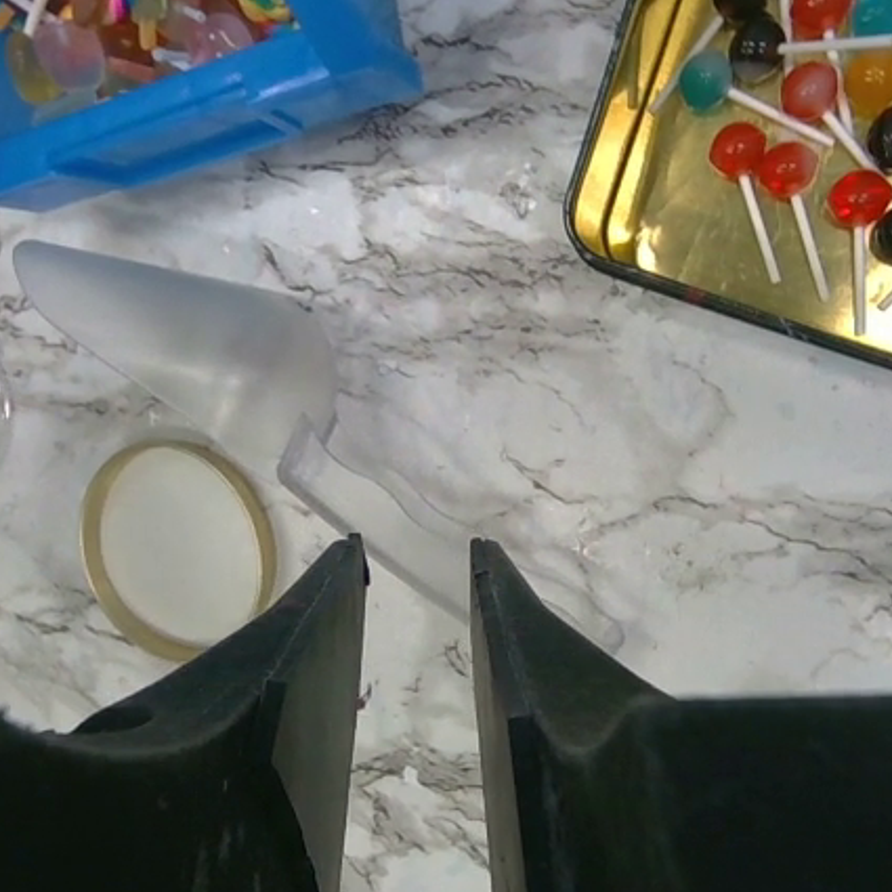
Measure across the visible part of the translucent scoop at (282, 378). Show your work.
Physical size: about 4.8 cm
Edge pixels: (228, 452), (320, 327)
Apparent size = sqrt((320 - 228)^2 + (452 - 327)^2) = 155 px
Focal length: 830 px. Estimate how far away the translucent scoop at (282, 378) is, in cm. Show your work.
Depth = focal length * physical size / apparent size = 830 * 4.8 / 155 = 25.7 cm
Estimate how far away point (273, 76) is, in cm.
21.5
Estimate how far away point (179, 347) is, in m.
0.236
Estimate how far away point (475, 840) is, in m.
0.290
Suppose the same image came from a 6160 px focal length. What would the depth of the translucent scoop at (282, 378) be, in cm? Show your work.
Depth = focal length * physical size / apparent size = 6160 * 4.8 / 155 = 190.8 cm
